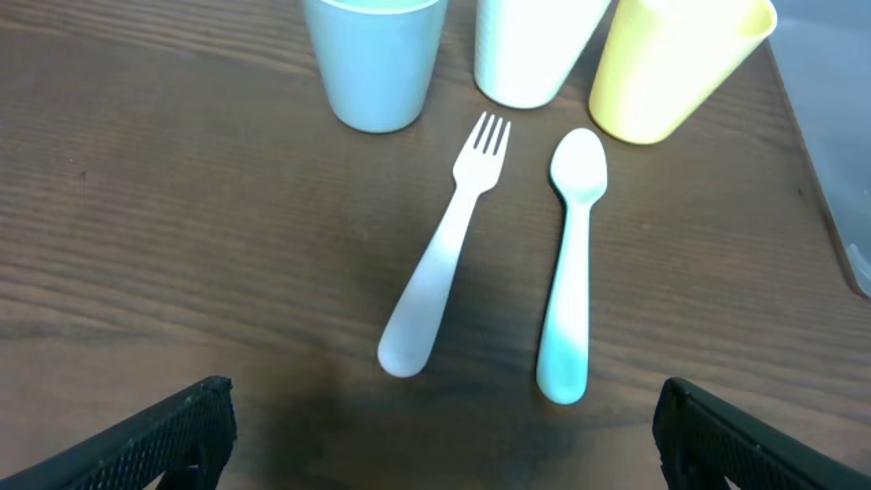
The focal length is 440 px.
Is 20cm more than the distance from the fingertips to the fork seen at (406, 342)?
Yes.
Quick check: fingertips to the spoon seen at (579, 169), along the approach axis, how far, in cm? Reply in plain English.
Looks like 17.6cm.
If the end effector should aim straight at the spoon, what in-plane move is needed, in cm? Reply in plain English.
Go 8.1cm right and 0.0cm up.
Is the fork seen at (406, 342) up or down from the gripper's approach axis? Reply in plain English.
Move down.
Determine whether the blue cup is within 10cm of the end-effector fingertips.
No.
